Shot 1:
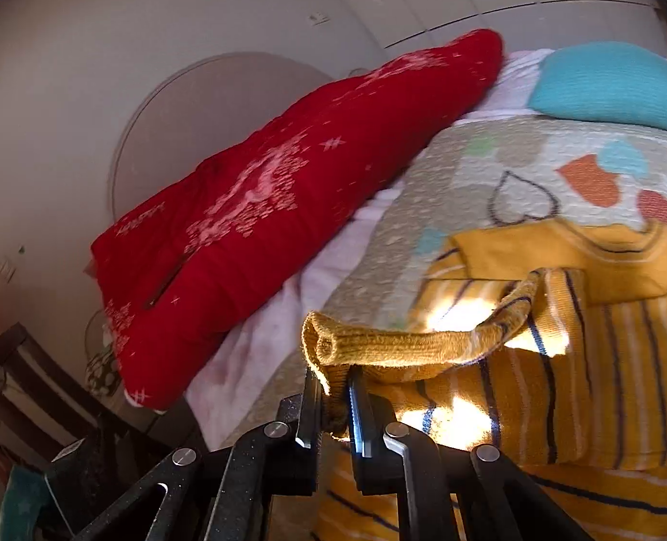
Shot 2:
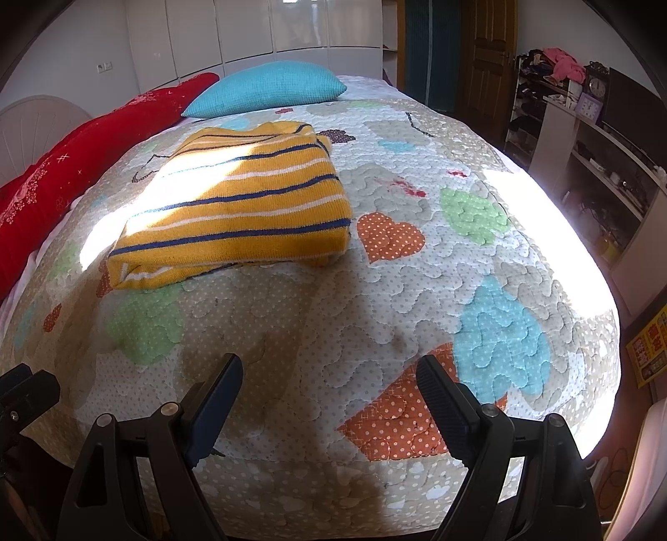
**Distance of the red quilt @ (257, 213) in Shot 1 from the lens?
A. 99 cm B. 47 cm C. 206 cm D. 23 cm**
B

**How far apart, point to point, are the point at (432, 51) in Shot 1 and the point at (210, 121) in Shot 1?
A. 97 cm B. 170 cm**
A

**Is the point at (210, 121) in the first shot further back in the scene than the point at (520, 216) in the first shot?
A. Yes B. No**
A

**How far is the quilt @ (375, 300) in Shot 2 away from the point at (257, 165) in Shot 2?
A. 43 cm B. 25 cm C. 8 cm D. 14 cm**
D

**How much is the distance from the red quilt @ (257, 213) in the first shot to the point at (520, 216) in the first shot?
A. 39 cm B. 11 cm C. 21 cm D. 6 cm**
A

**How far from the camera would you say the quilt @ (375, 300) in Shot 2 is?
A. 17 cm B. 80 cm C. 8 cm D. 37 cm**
A

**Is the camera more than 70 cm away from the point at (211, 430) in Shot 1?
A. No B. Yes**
A

